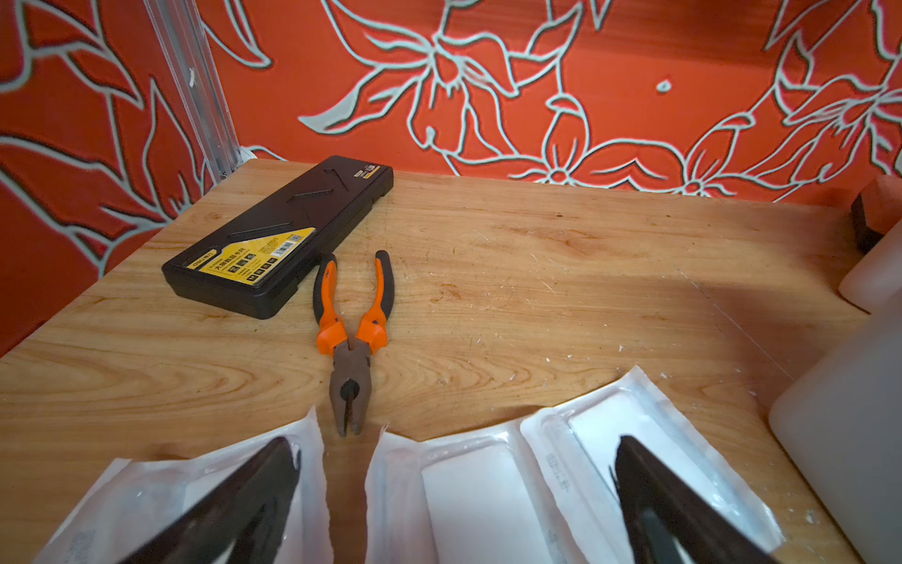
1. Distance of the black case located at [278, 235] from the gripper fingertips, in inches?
Approximately 10.1 inches
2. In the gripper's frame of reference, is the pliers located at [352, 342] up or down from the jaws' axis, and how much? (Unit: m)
Down: 0.057 metres
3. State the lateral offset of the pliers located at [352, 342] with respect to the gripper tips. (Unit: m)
Left: 0.075 metres
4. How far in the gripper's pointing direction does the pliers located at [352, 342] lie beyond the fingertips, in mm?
Approximately 121 millimetres
